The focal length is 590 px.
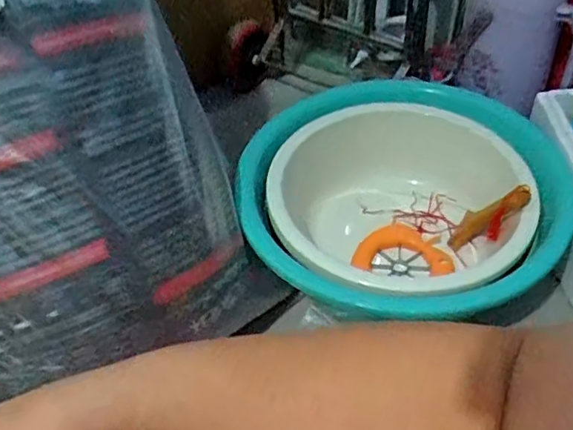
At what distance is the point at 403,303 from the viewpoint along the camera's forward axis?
669 millimetres

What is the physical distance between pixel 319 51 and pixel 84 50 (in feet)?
2.523

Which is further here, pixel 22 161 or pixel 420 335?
pixel 22 161

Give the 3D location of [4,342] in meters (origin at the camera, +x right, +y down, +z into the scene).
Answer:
(-0.297, 0.135, 0.630)

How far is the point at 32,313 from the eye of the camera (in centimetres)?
61.8

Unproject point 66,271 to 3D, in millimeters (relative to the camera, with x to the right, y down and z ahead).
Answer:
(-229, 59, 621)

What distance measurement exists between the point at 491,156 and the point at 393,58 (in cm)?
33.8

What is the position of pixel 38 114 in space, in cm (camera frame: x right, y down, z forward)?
(-24.5, -9.9, 59.2)

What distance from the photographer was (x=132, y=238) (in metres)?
0.643

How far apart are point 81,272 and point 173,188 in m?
0.133

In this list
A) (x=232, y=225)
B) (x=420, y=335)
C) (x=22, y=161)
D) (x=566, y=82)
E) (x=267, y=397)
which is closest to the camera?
(x=267, y=397)

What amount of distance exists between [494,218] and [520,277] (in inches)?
6.64

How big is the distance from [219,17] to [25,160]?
814mm

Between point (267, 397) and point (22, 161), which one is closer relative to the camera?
point (267, 397)

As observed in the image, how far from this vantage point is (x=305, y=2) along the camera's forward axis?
1.223 metres

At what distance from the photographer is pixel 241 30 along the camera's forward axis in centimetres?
124.2

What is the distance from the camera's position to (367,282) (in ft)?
2.377

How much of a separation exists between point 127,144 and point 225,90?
82.8cm

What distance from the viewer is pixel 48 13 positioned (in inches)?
23.46

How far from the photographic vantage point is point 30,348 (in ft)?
2.062

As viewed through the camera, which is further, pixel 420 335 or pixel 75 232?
pixel 75 232

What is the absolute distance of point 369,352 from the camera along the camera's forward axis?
0.307 meters

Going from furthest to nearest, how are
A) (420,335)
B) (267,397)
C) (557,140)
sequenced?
(557,140), (420,335), (267,397)
